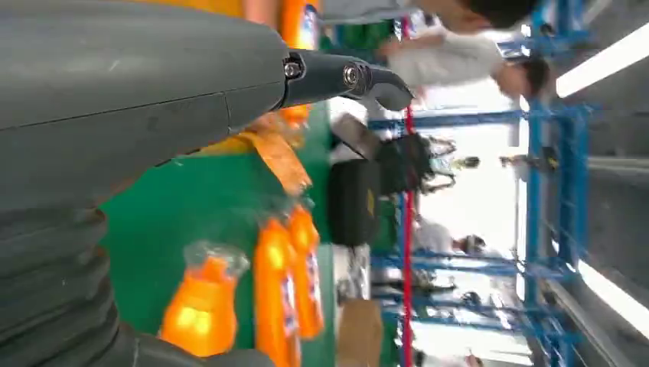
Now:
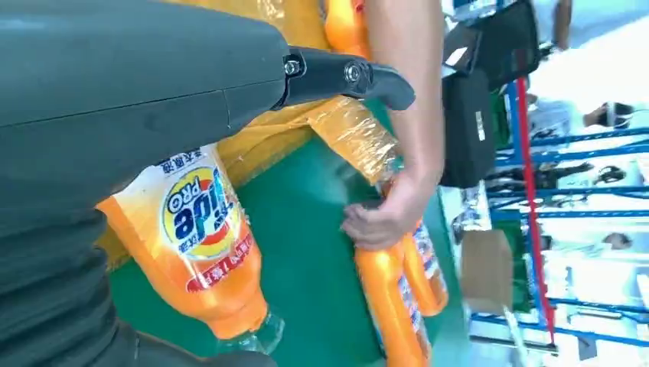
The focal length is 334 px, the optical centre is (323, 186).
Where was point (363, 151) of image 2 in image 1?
[282, 173]
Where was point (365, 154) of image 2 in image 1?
[283, 176]
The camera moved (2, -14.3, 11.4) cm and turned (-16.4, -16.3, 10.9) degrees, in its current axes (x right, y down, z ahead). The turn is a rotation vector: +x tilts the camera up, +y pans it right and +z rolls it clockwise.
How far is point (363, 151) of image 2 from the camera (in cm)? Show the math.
Match in image 1: (282, 173)
Lens distortion: small
Corrected for the turn = (282, 173) rotated by (16.4, 16.3, -10.9) degrees = (367, 72)
Parallax in y = 72 - 151 = -79 px
Pixels from centre = 72 - 186 = -114 px
Depth = (focal length * move down - pixels from centre * move ahead) / parallax = (334 * (-14.3) - (-114) * 11.4) / (-79) = (-4776.2 - (-1299.6)) / (-79) = -3476.6 / (-79) = 44.0 cm
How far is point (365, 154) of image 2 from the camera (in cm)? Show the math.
Match in image 1: (283, 176)
Lens distortion: small
Corrected for the turn = (283, 176) rotated by (16.4, 16.3, -10.9) degrees = (368, 75)
Parallax in y = 75 - 154 = -79 px
Pixels from centre = 75 - 186 = -111 px
Depth = (focal length * move down - pixels from centre * move ahead) / parallax = (334 * (-14.3) - (-111) * 11.4) / (-79) = (-4776.2 - (-1265.4)) / (-79) = -3510.8 / (-79) = 44.4 cm
